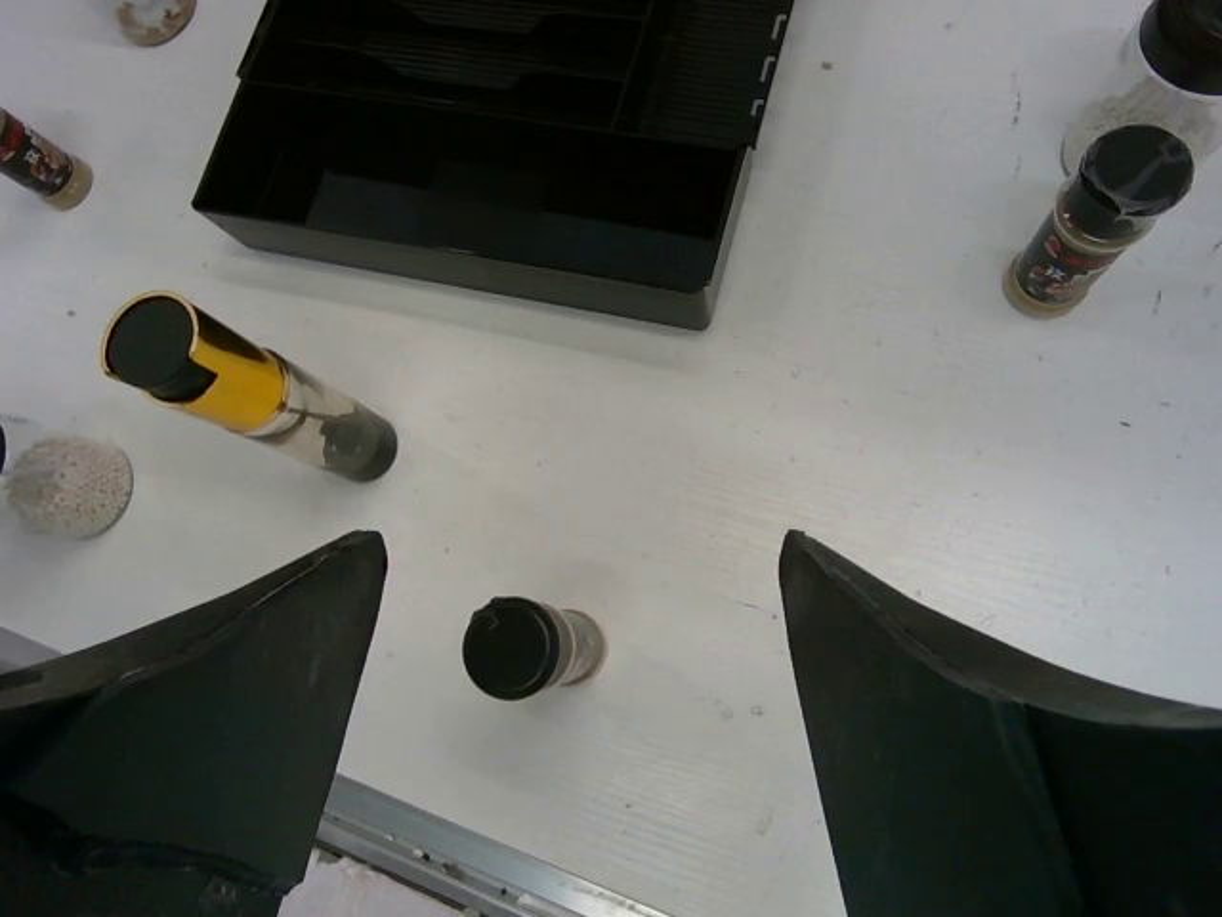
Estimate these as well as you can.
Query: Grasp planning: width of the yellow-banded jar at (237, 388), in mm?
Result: 40 mm
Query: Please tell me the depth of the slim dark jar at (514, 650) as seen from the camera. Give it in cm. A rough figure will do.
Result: 30 cm
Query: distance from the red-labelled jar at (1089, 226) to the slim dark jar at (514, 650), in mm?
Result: 301 mm
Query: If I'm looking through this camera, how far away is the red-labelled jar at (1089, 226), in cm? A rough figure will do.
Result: 32 cm
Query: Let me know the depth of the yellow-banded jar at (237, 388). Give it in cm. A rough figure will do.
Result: 31 cm
